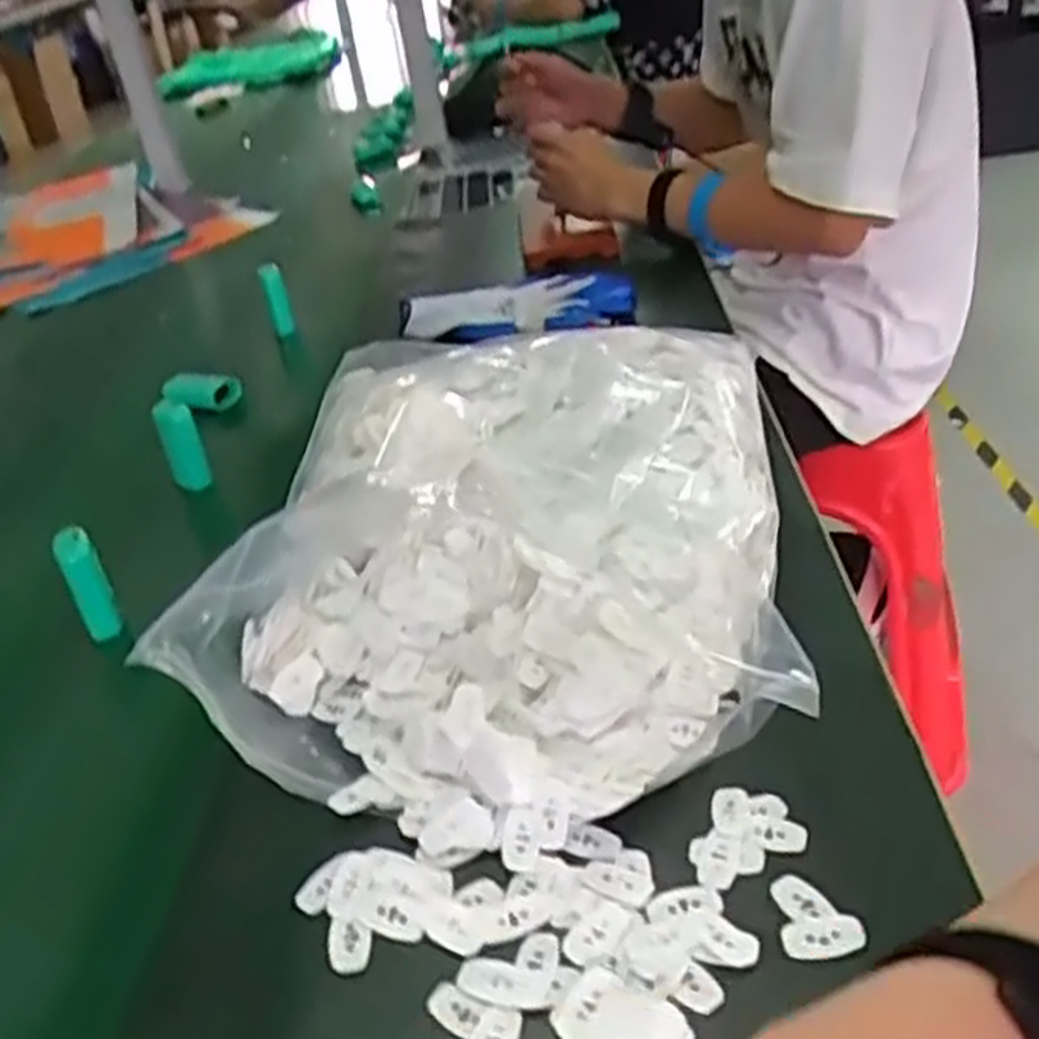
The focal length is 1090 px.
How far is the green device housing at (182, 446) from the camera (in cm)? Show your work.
Edge pixels: (165, 398), (198, 492)
Real span ≈ 7.6 cm
Apparent span = √((198 - 165)² + (492 - 398)²) = 100 px
Distance from the camera = focal length · real span / apparent span = 1090 · 7.6 / 100 = 82.8 cm
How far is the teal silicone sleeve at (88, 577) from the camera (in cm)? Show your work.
Edge pixels: (63, 528), (112, 639)
Real span ≈ 7.7 cm
Apparent span = √((112 - 63)² + (639 - 528)²) = 121 px
Distance from the camera = focal length · real span / apparent span = 1090 · 7.7 / 121 = 69.4 cm
